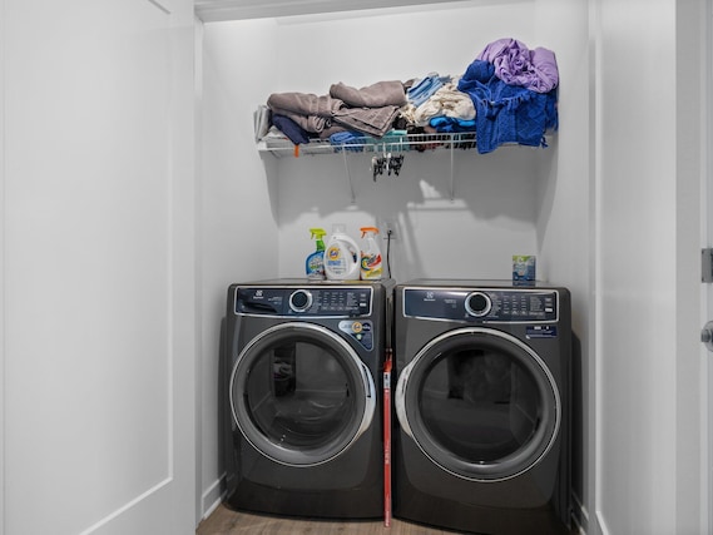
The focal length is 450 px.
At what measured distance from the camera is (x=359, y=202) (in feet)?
8.56

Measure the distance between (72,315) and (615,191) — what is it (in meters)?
1.44

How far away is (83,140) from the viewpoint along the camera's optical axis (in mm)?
1075

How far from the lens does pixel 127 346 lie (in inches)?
48.0

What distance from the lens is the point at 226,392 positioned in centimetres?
189

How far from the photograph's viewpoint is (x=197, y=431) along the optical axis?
176 cm

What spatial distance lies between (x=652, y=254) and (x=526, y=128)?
45.9 inches

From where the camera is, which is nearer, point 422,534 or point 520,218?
point 422,534

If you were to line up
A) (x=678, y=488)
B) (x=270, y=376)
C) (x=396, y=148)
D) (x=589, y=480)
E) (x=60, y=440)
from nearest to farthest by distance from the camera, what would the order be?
(x=678, y=488) < (x=60, y=440) < (x=589, y=480) < (x=270, y=376) < (x=396, y=148)

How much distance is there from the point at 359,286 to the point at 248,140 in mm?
1019

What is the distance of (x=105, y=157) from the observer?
1142 mm

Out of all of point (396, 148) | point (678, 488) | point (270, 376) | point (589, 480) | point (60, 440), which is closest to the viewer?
point (678, 488)

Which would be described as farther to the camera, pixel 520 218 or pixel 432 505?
pixel 520 218

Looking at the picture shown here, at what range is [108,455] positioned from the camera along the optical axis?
1164mm

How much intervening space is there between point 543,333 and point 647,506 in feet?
2.20

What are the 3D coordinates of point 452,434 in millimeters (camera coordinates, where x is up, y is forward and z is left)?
(-637, 1721, -370)

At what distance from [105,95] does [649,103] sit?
1.28 meters

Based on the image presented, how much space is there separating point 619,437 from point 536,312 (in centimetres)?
50

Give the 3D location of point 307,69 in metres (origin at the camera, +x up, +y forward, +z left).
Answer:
(1.17, 2.68, 0.29)

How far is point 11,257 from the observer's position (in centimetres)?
91

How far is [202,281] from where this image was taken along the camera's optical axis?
1.81 m

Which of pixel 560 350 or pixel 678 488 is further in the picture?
pixel 560 350

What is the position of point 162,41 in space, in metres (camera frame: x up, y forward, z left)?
(0.66, 1.33, 0.56)
